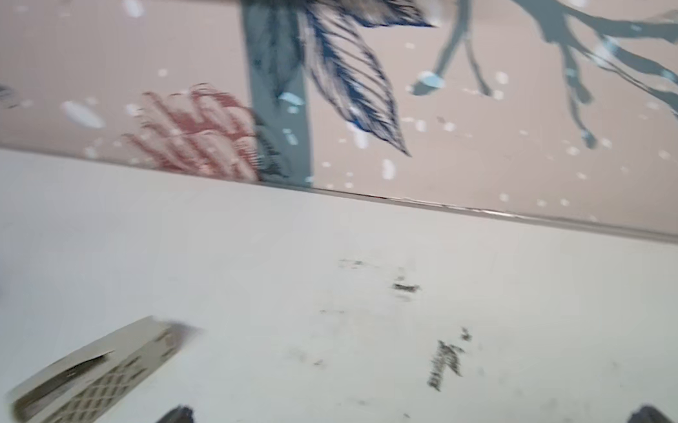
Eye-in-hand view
Between point (520, 66) and point (65, 42), which is further from where the shot was taken? Use a full sentence. -> Given point (65, 42) and point (520, 66), the farther one from the lens is point (65, 42).
Under 24 centimeters from the camera, point (608, 256)? (yes/no) -> No.
How far apart are point (65, 42) and point (299, 48) in real space, point to point? Tell me briefly. -> Straight-line distance, point (65, 42) to point (299, 48): 34.9 centimeters.
What's the distance from my viewpoint to point (299, 48)? Tell me briefly. -> The camera is separated from point (299, 48) by 56.6 centimeters.
What's the spatial distance between point (608, 256) and point (310, 28)? Use a full sentence. -> The direct distance between point (608, 256) and point (310, 28) works out to 44.4 centimeters.
How far is point (494, 222) from me, looking through this camera? Tell me briefly. -> The photo places point (494, 222) at a depth of 52.6 centimeters.
Based on this photo, what's the distance between point (494, 222) and point (338, 68)? Use a full sentence. -> A straight line from point (494, 222) to point (338, 68) would be 27.3 centimeters long.
How far is point (310, 28) from where the picture was taken? Use a full sentence. -> In this image, the depth of point (310, 28) is roughly 54.9 centimeters.
